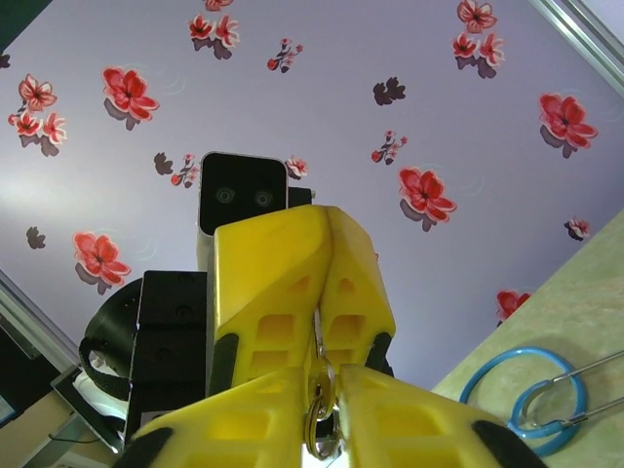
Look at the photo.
Next: point (502, 306) or the thin grey key seen at (318, 330), which is closer to the camera?
1: point (502, 306)
2: the thin grey key seen at (318, 330)
=> 2
Check if the tiny brass padlock seen at (322, 390) is closer to camera than point (553, 228).
1: No
2: Yes
=> 2
How far away does point (453, 300) sit from the point where this was shot?
1: 0.67 m
2: 0.32 m
=> 1
How far do you reckon the tiny brass padlock seen at (322, 390) is from the thin grey key seen at (318, 330)? (Unit: m) No need to be exact.
=> 0.02 m.
Q: distance between point (180, 114) and point (502, 306)?
1: 0.21 m
2: 0.66 m
3: 1.18 m
4: 0.37 m
=> 2
the camera and point (166, 65) more than 1 m apart?
1: Yes
2: No
=> 2
I'm trying to figure out how much farther back point (180, 114) is than point (280, 176). Any idea?
1: 1.42 m
2: 0.83 m
3: 2.43 m
4: 0.48 m
=> 4
